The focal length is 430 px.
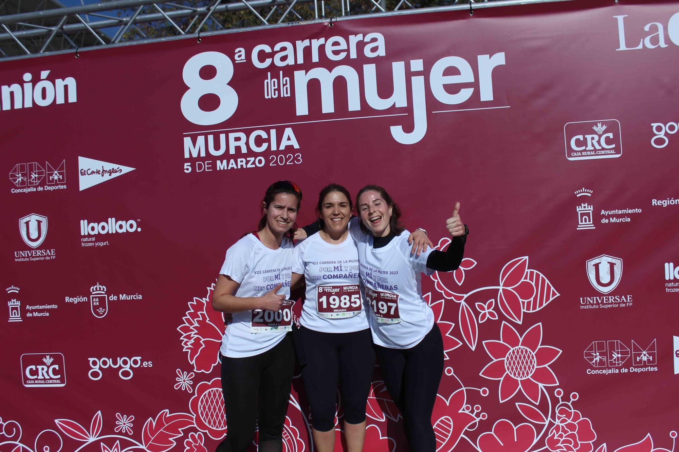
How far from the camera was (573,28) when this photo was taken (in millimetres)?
2580

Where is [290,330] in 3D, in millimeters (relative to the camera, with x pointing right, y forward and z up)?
(-269, 2348, -575)

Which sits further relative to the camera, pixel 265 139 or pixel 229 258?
pixel 265 139

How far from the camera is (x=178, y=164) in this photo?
2773mm

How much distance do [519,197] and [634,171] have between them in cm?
68

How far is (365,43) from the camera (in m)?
2.67

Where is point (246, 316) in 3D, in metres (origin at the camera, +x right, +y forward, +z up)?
(-0.49, 2.25, -0.47)

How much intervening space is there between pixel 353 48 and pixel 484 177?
1141 mm

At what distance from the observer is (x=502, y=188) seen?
8.53 feet

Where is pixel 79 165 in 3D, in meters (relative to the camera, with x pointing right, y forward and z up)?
(-1.73, 2.85, 0.40)

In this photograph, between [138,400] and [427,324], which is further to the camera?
[138,400]

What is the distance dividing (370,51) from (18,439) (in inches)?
137

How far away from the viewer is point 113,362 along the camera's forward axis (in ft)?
9.20

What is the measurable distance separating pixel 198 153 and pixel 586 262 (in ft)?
8.16

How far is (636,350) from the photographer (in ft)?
8.35

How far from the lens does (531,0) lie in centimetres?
258

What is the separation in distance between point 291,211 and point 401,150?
2.79ft

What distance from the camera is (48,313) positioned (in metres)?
2.85

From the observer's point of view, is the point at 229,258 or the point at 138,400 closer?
the point at 229,258

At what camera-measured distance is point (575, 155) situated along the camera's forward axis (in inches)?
101

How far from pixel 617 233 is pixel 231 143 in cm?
242
